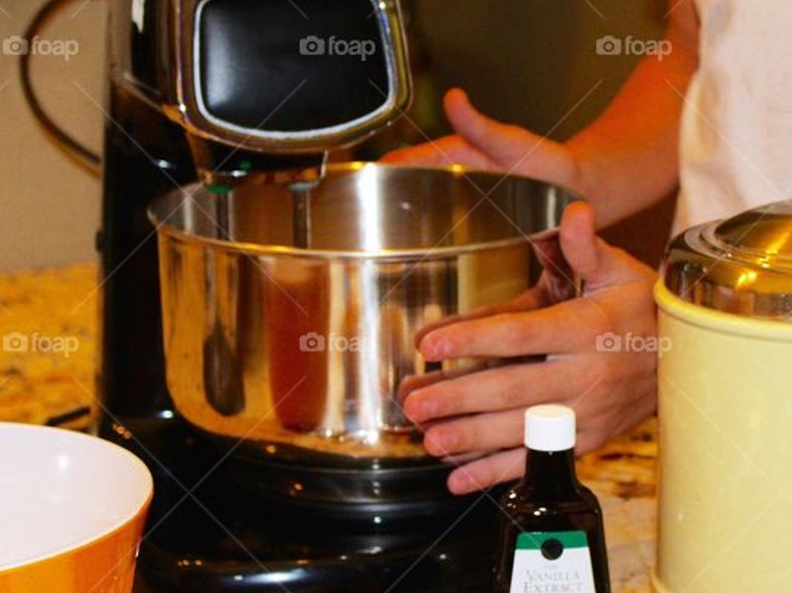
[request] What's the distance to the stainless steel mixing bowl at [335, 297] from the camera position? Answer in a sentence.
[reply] The stainless steel mixing bowl at [335, 297] lies at roughly 1119 millimeters from the camera.
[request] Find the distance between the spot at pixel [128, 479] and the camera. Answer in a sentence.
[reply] The estimated depth of the spot at pixel [128, 479] from the camera is 1016 millimeters.
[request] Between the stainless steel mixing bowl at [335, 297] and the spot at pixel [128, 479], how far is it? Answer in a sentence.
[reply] Measured point to point, the spot at pixel [128, 479] and the stainless steel mixing bowl at [335, 297] are 156 millimeters apart.
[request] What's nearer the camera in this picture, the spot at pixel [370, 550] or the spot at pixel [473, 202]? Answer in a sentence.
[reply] Comparing how far the spot at pixel [370, 550] and the spot at pixel [473, 202] are from the camera, the nearer is the spot at pixel [370, 550].
